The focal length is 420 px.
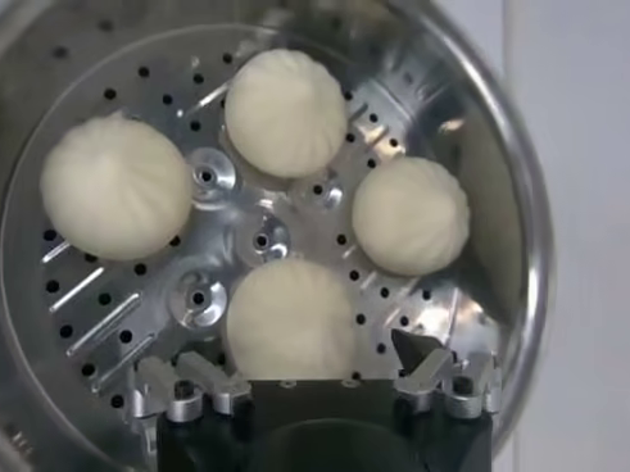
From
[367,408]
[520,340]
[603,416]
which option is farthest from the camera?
[603,416]

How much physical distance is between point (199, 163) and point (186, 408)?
0.514 feet

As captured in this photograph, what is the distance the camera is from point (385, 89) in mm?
297

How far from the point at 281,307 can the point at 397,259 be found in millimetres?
80

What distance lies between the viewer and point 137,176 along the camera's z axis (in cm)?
20.4

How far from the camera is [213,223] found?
253 mm

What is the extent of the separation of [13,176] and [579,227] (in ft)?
1.65

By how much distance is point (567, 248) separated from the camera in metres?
0.46

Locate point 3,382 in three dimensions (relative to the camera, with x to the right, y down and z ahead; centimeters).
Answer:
(-13.9, 6.5, 17.7)

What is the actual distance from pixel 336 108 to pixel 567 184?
0.34m

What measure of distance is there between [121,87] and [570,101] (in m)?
0.46

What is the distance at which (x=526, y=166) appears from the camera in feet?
0.83

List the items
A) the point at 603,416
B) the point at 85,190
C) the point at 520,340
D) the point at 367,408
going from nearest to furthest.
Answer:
the point at 367,408 < the point at 85,190 < the point at 520,340 < the point at 603,416

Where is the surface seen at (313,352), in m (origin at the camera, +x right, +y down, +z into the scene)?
(-0.001, 0.065, 0.236)

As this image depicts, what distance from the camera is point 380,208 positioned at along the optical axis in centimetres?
26.5

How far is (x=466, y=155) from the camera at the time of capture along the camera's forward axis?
11.31 inches

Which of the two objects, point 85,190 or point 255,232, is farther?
point 255,232

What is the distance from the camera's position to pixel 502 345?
0.793 feet

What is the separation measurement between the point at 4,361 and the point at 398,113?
27.5 cm

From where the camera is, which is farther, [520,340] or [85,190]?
[520,340]

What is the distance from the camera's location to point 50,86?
218mm

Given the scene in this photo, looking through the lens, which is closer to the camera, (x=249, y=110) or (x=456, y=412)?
(x=456, y=412)

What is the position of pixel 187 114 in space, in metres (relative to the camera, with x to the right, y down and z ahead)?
(-0.079, -0.075, 0.259)
